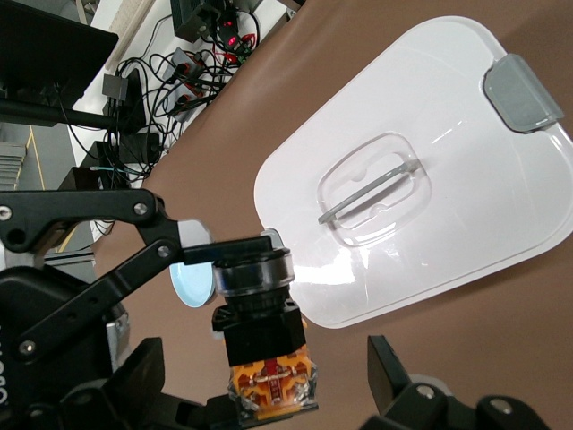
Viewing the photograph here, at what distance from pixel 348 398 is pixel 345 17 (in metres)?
0.620

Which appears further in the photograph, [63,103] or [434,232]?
[63,103]

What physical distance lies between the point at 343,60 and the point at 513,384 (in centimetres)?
51.0

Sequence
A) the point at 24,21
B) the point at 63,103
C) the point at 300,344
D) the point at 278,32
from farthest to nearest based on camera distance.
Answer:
the point at 63,103 > the point at 24,21 > the point at 278,32 > the point at 300,344

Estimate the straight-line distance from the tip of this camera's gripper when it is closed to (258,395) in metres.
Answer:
0.026

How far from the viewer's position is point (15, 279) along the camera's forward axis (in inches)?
6.32

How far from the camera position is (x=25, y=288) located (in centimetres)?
16.1

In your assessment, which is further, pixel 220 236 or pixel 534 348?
pixel 220 236

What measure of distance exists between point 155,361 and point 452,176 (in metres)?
0.282

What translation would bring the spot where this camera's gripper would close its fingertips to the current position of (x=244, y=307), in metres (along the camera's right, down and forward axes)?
(-0.010, -0.016, 0.000)

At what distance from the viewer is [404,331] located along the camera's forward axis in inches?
19.96

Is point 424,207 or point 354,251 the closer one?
point 424,207

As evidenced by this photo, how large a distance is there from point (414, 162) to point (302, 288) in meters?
0.198

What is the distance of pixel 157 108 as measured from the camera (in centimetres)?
92.5

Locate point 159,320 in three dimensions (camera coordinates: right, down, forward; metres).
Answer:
(-0.365, 0.294, 0.978)

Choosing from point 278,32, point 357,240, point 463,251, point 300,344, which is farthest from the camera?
point 278,32

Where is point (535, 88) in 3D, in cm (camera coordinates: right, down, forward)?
(19.2, -10.0, 26.7)

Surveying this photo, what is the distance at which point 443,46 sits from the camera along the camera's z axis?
0.310 m

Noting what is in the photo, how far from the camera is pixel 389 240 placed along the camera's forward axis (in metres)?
0.356

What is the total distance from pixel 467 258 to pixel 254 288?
0.748 feet

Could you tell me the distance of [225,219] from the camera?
76.5 cm

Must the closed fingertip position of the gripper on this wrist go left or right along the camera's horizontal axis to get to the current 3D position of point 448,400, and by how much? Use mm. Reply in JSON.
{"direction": "right", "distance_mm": 57}

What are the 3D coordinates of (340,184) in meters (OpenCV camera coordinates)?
(0.059, -0.037, 0.393)

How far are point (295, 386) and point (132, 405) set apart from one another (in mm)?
76

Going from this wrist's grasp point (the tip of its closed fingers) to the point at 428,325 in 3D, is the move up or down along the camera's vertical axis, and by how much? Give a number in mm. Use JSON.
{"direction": "down", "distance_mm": 93}

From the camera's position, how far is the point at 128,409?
116mm

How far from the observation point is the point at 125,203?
16.4cm
